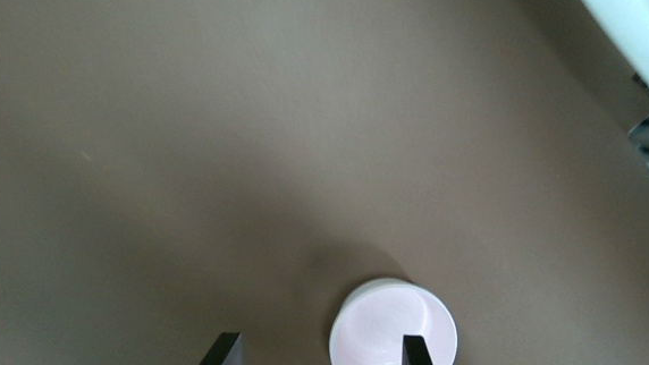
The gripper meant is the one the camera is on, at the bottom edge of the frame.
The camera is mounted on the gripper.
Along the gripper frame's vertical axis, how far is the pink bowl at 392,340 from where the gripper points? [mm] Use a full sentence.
The up/down offset of the pink bowl at 392,340 from the tool axis, in gripper coordinates, is 114 mm down.

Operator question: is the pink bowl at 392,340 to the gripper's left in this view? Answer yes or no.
no

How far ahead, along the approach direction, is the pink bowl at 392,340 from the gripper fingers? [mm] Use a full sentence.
Along where the gripper points, the separation between its tips and the pink bowl at 392,340 is 267 mm.

